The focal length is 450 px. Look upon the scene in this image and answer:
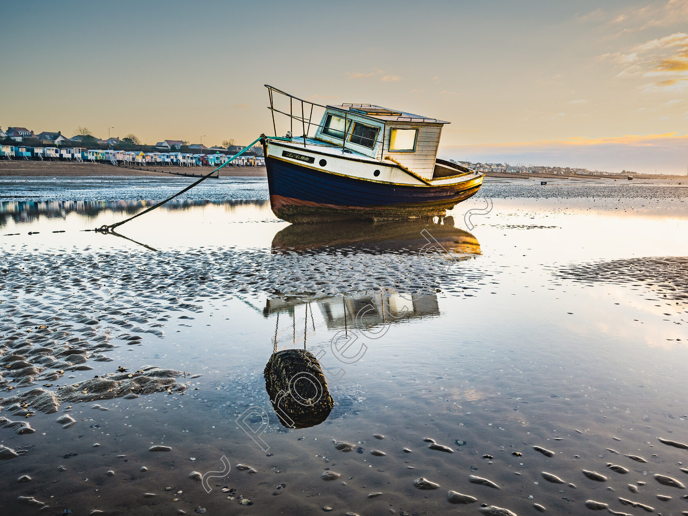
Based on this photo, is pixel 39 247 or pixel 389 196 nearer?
pixel 39 247

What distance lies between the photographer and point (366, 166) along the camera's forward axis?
17391 mm

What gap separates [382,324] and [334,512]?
3.85 meters

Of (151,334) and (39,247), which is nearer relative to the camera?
(151,334)

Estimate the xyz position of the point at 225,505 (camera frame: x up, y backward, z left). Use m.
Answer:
(-1.65, -2.99, 0.79)

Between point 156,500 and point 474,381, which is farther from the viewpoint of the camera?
point 474,381

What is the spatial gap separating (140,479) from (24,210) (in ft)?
76.3

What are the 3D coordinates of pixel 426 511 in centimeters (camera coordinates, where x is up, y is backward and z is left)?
(-167, -296, -54)

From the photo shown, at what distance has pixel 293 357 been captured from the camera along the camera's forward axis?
4445 mm

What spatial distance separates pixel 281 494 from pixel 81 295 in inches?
248

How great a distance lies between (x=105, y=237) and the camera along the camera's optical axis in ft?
46.8

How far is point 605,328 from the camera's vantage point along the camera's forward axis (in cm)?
665

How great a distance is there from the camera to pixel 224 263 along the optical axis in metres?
10.7

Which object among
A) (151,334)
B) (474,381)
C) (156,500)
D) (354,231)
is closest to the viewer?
(156,500)

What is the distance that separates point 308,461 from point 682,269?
1084cm

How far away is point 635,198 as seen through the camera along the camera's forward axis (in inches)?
1539

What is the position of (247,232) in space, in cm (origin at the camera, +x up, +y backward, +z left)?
(90, -1598, 343)

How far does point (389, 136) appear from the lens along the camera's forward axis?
18.2 metres

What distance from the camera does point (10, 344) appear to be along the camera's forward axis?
5559mm

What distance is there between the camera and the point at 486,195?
39719 millimetres

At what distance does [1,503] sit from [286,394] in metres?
2.14

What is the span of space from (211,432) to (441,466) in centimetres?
192

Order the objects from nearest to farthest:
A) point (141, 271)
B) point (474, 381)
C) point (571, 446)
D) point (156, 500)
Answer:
point (156, 500) < point (571, 446) < point (474, 381) < point (141, 271)
